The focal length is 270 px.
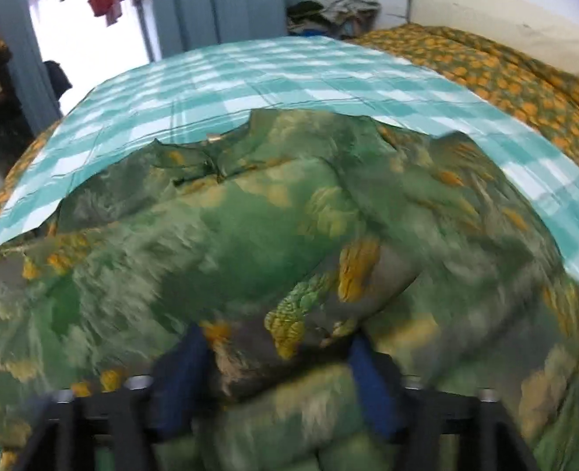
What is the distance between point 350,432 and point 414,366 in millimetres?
46

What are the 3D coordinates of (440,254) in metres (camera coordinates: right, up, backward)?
(0.098, -0.010, -0.158)

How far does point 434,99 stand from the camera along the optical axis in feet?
1.769

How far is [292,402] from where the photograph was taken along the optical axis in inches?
4.16

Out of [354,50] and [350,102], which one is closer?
[350,102]

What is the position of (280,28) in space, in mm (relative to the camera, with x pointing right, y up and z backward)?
(-44, 1620, -1673)

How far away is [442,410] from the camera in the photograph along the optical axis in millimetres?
58

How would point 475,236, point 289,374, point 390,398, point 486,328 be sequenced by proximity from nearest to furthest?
point 390,398
point 289,374
point 486,328
point 475,236

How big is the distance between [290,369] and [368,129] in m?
0.268

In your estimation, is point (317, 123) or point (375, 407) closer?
point (375, 407)

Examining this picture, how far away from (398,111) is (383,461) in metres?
0.523

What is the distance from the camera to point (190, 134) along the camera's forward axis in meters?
0.387

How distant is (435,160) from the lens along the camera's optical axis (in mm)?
233

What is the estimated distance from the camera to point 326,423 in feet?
0.334

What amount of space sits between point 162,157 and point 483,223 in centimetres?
32.6

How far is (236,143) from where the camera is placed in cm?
30.3

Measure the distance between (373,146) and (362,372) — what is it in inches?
9.12

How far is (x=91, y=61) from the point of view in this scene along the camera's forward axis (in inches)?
68.94

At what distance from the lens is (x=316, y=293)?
0.353 ft

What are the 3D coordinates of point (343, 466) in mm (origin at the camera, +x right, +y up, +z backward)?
(27, -105, -91)

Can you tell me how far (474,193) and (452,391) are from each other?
6.71 inches

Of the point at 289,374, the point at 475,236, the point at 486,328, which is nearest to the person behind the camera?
the point at 289,374

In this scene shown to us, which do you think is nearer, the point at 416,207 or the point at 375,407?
the point at 375,407
